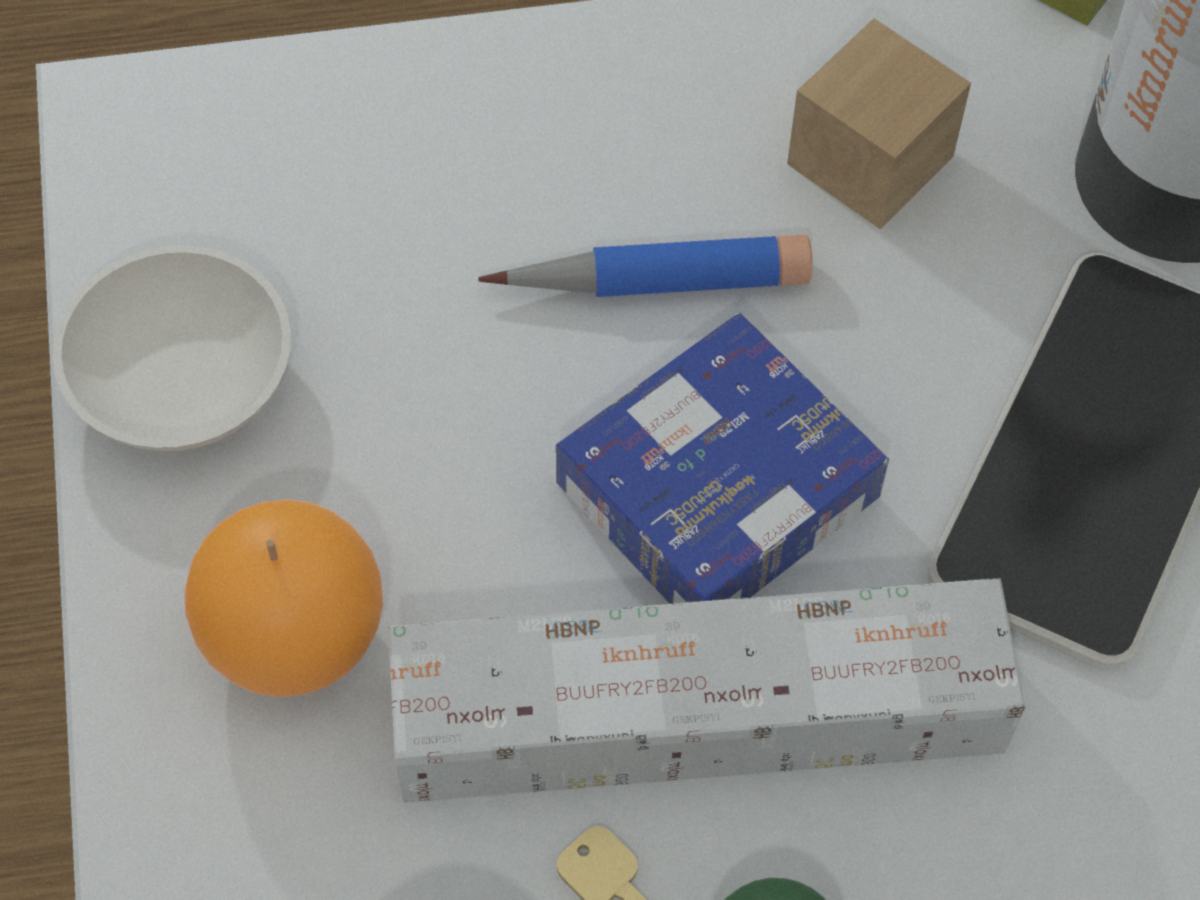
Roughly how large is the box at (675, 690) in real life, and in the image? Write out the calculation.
Actual span ≈ 19.5 cm
Opposite edges: (393, 714), (1016, 663)
Span in pixels = √((1016 − 393)² + (714 − 663)²) = 625 px
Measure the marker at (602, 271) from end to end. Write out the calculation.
Actual span ≈ 11.9 cm
Opposite edges: (478, 279), (811, 258)
Span in pixels = √((811 − 478)² + (279 − 258)²) = 334 px
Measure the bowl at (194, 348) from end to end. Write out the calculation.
Actual span ≈ 8.1 cm
Opposite edges: (53, 348), (289, 348)
Span in pixels = 289 − 53 = 236 px
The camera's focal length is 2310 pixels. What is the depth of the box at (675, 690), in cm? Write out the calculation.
Distance from the camera = focal length × actual span / span in pixels = 2310 × 19.5 / 625 = 72.1 cm
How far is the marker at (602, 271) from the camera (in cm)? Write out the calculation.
Distance from the camera = focal length × actual span / span in pixels = 2310 × 11.9 / 334 = 82.3 cm
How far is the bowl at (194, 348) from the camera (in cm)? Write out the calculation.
Distance from the camera = focal length × actual span / span in pixels = 2310 × 8.1 / 236 = 79.3 cm
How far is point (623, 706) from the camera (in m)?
0.72
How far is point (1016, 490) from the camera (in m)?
0.79
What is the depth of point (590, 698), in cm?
71.7
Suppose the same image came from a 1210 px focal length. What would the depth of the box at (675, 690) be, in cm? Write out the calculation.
Distance from the camera = focal length × actual span / span in pixels = 1210 × 19.5 / 625 = 37.8 cm
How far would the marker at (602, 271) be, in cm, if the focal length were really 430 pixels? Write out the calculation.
Distance from the camera = focal length × actual span / span in pixels = 430 × 11.9 / 334 = 15.3 cm
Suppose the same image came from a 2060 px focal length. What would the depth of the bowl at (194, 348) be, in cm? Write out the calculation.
Distance from the camera = focal length × actual span / span in pixels = 2060 × 8.1 / 236 = 70.7 cm
